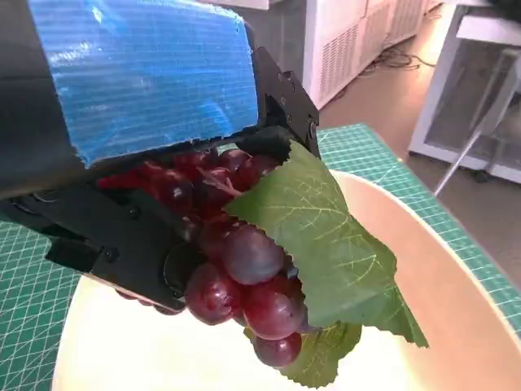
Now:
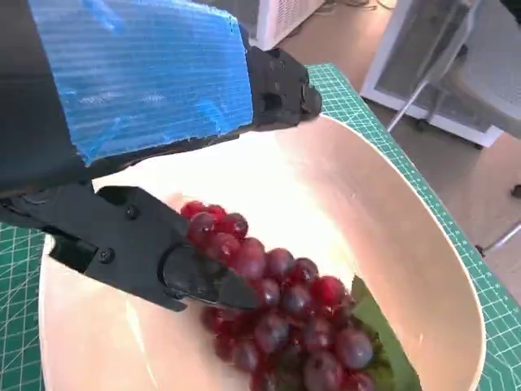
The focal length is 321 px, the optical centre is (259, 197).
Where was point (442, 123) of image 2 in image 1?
[505, 173]
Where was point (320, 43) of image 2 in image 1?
[364, 103]
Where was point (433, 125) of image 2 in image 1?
[495, 176]
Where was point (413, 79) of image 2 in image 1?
[465, 130]
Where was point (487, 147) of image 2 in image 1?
out of view
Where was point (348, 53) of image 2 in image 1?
[393, 110]
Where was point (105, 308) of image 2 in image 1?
[122, 374]
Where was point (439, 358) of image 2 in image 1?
out of view
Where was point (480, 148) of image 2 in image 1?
out of view
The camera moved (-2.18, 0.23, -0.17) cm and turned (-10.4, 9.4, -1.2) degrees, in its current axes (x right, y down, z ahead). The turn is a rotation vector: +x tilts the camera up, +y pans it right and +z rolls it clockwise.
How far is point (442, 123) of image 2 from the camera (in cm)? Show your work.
In image 1: (505, 173)
Lens distortion: small
Without the rotation = (505, 173) rotated by (10.4, -9.4, 1.2) degrees = (436, 123)
Parallax in x = 436 − 442 = -6 px, too small to triangulate
Estimated depth ≈ 138.9 cm
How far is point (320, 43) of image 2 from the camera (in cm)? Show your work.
In image 1: (364, 103)
Lens distortion: small
Without the rotation = (364, 103) rotated by (10.4, -9.4, 1.2) degrees = (316, 43)
Parallax in x = 316 − 320 = -4 px, too small to triangulate
Estimated depth ≈ 175.8 cm
